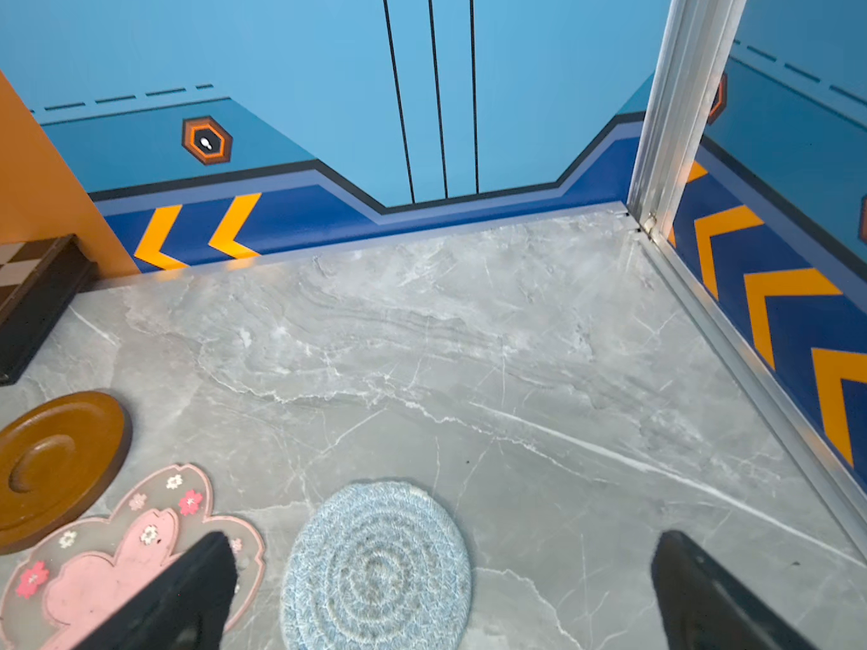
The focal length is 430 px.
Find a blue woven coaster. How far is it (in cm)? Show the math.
Location: (374, 615)
Endpoints: (282, 591), (471, 591)
Size in pixels = 471 - 282 = 189 px
Real size ≈ 10.6 cm
Distance = focal length × real size / size in pixels = 430 × 10.6 / 189 = 24.1 cm
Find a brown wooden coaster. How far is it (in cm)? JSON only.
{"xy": [47, 464], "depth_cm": 31.1}
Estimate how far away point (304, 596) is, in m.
0.240
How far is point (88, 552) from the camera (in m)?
0.268
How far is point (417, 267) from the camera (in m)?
0.427
